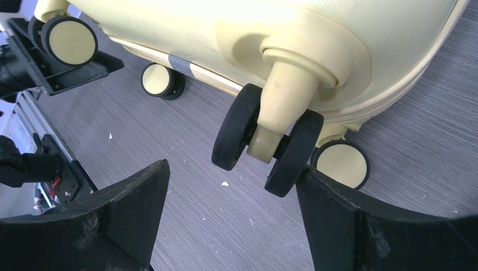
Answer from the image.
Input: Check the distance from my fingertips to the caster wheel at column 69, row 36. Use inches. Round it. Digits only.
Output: 10
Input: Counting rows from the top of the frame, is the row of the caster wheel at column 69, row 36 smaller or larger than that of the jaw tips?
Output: smaller
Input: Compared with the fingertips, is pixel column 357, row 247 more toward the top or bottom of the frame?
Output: bottom
